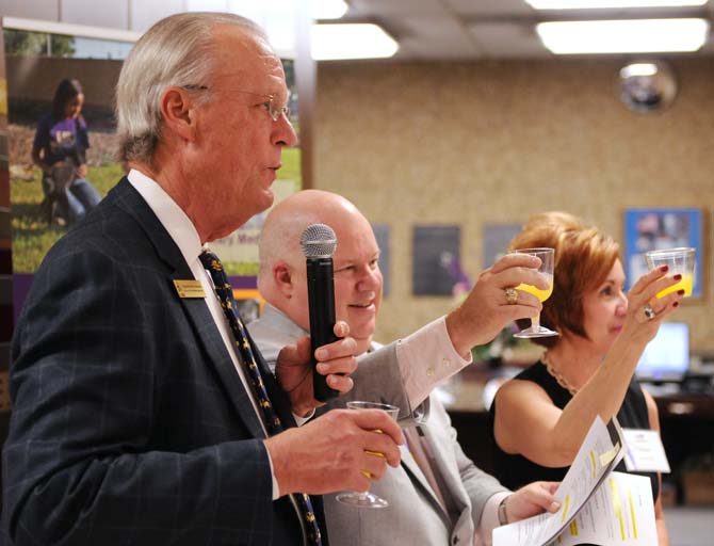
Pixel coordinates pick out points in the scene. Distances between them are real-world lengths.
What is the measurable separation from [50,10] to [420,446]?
131 cm

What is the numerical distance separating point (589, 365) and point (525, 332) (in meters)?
0.60

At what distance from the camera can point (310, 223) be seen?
2.17m

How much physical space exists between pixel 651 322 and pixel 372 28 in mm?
5518

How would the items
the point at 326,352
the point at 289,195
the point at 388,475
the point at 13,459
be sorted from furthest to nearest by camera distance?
the point at 289,195
the point at 388,475
the point at 326,352
the point at 13,459

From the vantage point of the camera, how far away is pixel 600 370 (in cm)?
221

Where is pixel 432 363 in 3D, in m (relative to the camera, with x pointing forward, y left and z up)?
(1.95, -0.15, -0.18)

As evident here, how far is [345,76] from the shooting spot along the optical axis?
349 inches

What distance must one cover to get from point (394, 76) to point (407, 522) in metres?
7.20

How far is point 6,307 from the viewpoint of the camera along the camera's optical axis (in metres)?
2.15

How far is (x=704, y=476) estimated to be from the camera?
7.38m

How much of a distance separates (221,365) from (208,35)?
0.51 metres

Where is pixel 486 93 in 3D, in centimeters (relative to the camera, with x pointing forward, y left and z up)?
(863, -115, 160)

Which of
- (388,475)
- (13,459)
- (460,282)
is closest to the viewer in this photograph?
(13,459)

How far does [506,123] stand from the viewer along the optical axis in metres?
8.61

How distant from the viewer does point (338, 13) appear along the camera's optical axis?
666 cm

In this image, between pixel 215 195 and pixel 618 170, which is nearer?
pixel 215 195

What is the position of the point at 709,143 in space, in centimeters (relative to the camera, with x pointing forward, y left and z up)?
(830, -302, 111)

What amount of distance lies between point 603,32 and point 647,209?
6.04 feet

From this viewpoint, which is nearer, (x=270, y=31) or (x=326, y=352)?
(x=326, y=352)

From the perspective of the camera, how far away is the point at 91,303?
1.28m

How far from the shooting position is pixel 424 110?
8.73 metres

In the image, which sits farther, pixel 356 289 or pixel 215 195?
pixel 356 289
